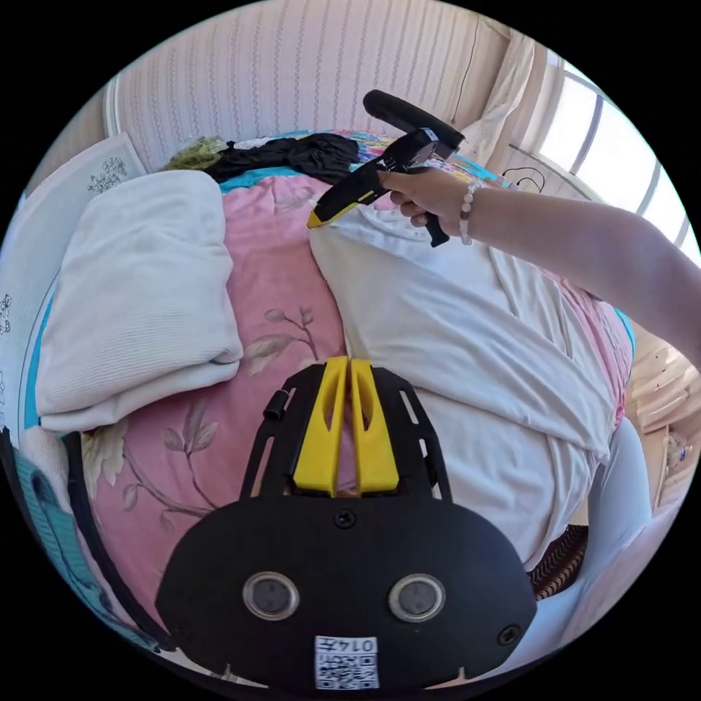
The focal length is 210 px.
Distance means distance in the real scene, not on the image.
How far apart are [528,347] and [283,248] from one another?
38.3 cm

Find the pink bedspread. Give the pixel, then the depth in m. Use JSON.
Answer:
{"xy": [285, 292], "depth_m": 0.224}

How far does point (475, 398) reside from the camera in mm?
195

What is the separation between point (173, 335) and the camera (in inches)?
4.38

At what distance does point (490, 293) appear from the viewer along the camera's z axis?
0.286 meters

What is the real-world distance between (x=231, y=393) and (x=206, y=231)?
186 mm

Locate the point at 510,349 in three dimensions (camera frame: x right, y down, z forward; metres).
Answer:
(0.213, -0.013, 0.233)

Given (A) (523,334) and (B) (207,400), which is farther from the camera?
(A) (523,334)

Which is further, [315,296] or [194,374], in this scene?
[315,296]

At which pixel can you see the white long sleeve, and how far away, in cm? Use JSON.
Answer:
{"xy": [466, 350], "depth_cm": 22.2}

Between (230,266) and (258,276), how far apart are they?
0.124 ft

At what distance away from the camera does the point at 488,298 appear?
10.98 inches

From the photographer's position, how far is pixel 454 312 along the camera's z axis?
24.9 centimetres

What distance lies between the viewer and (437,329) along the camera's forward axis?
231 millimetres

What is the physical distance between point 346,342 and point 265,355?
81 mm

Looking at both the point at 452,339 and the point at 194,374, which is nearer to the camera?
the point at 194,374

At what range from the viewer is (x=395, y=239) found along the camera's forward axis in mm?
305

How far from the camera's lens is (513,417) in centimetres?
18.9

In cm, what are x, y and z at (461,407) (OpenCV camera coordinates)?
(11.0, 5.0, 19.0)
